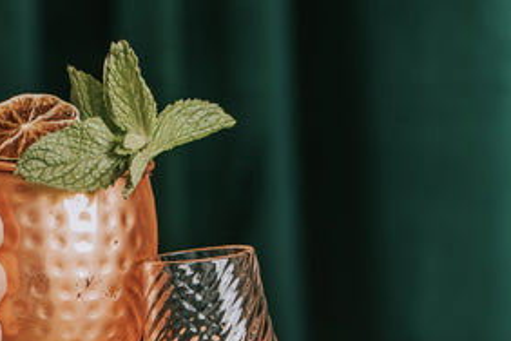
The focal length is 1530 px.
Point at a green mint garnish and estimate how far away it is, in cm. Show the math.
Position in the image: (116, 129)
Edge pixels: (17, 169), (214, 104)
Span in the image = √((214 - 17)² + (169 - 104)²) = 207 px
True span ≈ 8.5 cm
Distance = focal length · true span / span in the image = 1530 · 8.5 / 207 = 62.8 cm
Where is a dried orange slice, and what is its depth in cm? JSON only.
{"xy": [22, 124], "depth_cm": 63.8}
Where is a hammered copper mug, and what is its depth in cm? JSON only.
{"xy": [62, 280], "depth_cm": 62.8}
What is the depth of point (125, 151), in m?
0.62
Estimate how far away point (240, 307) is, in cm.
63.4
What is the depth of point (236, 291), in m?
0.63
